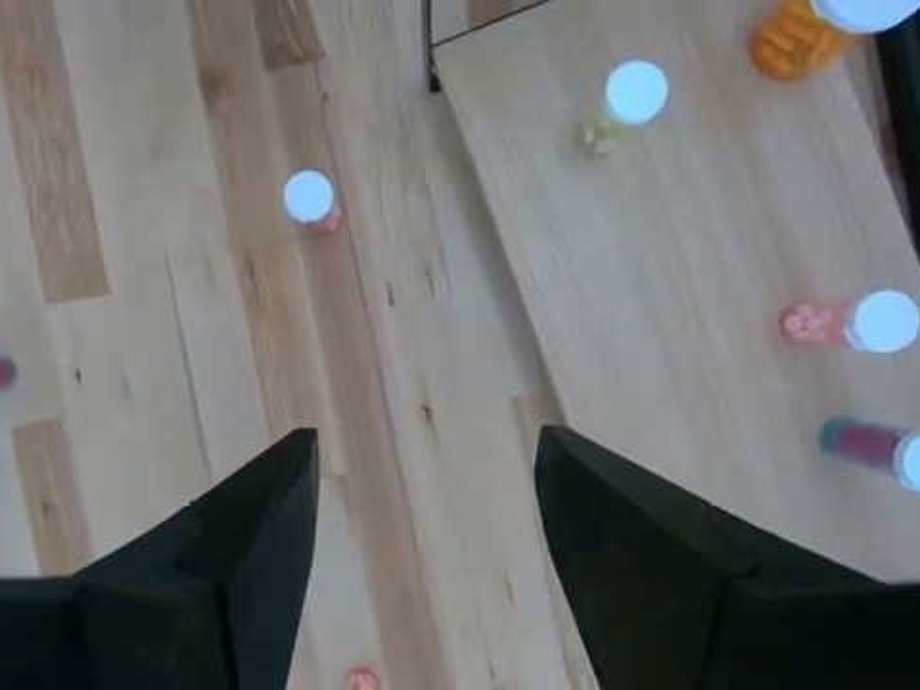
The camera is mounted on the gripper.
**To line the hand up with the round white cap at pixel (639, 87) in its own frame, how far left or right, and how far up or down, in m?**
Go 0.108 metres to the right and 0.068 metres up.

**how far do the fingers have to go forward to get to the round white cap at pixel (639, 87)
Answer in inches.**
7.9 inches from the fingertips.

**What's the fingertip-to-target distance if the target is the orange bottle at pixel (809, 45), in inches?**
Approximately 12.8 inches.

